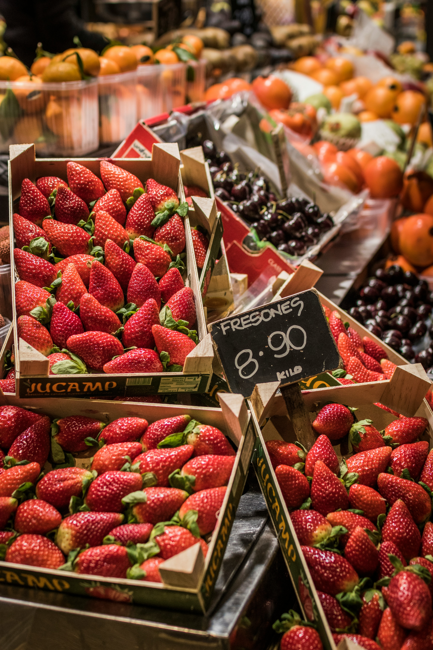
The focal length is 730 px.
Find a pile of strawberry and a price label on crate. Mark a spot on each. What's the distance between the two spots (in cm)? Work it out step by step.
Pile of strawberry: pixel (104, 273), depth ≈ 86.0 cm
Price label on crate: pixel (275, 344), depth ≈ 82.3 cm
Difference in the image plane ≈ 21.5 cm
Depth difference = 86.0 - 82.3 = 3.7 cm
Total distance = √(difference in the image plane² + depth difference²) = √(21.5² + 3.7²) = 21.8 cm
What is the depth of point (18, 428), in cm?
78.4
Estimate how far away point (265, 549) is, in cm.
76.3
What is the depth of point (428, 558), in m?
0.746
